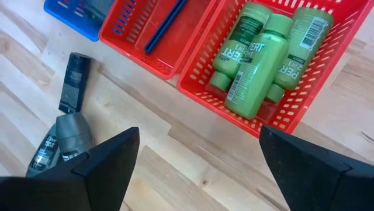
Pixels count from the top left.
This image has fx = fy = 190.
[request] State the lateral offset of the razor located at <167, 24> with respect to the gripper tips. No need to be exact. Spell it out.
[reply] left four centimetres
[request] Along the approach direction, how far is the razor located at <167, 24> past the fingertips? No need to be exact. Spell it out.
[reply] eighteen centimetres
